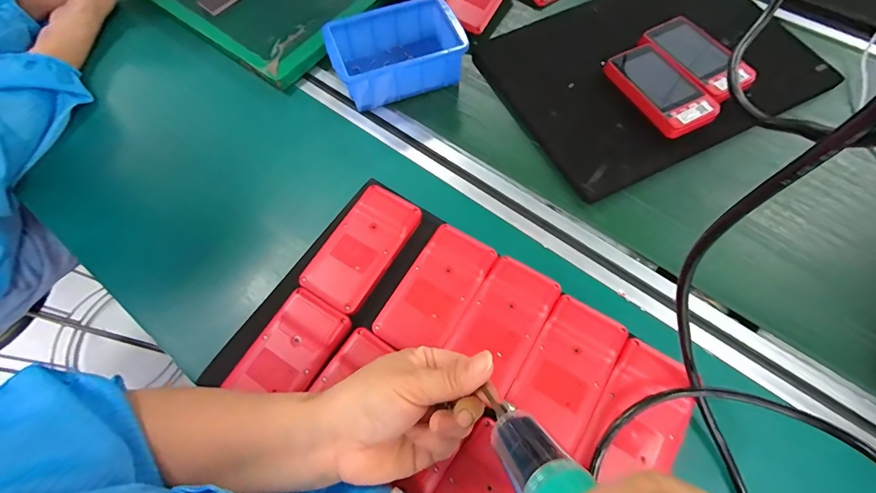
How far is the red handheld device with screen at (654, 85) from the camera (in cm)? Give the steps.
Edge pixels: (623, 52), (699, 128)
Physical span ≈ 12.0 cm
Span in pixels = √((699 − 623)² + (128 − 52)²) = 107 px
Focal length ≈ 390 px
Distance = focal length × physical span / span in pixels = 390 × 12.0 / 107 = 43.7 cm
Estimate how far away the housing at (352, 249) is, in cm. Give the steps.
Edge pixels: (399, 196), (323, 300)
Physical span ≈ 12.3 cm
Span in pixels = √((399 − 323)² + (300 − 196)²) = 129 px
Distance = focal length × physical span / span in pixels = 390 × 12.3 / 129 = 37.2 cm
